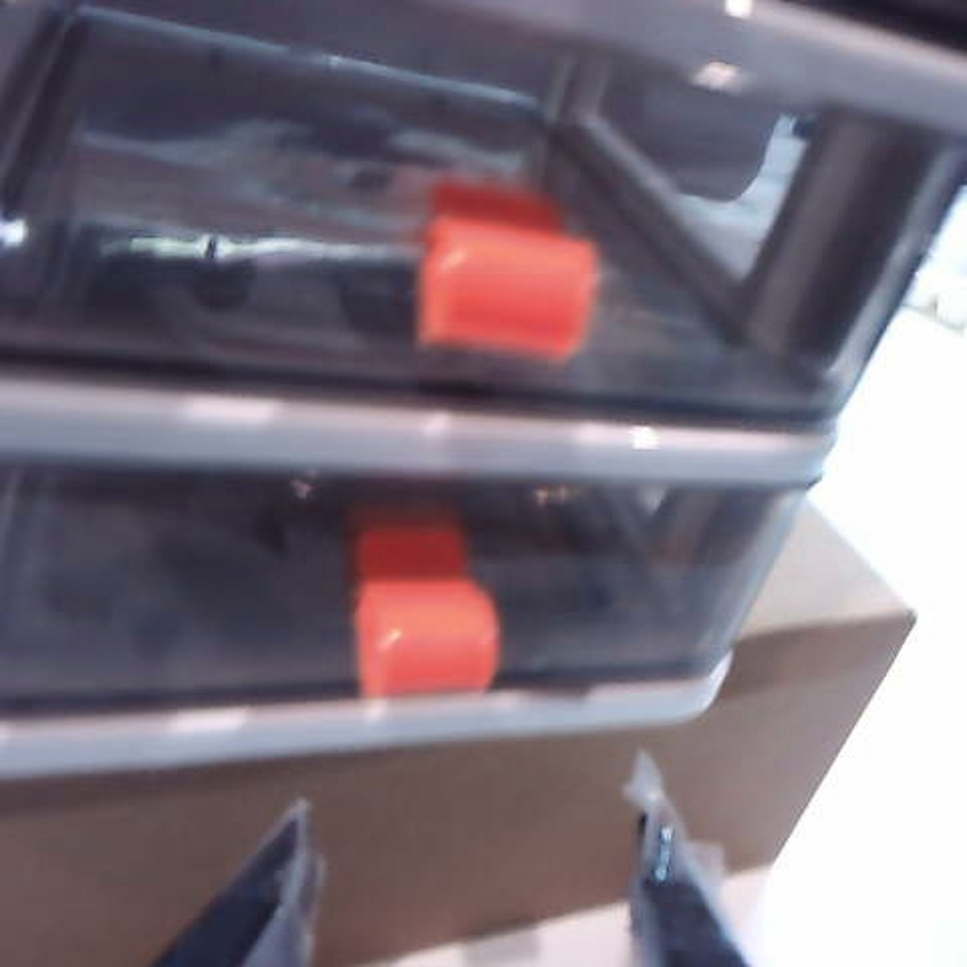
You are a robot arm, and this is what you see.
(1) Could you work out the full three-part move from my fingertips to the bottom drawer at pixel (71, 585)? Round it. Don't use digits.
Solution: left: five centimetres; up: one centimetre; forward: three centimetres
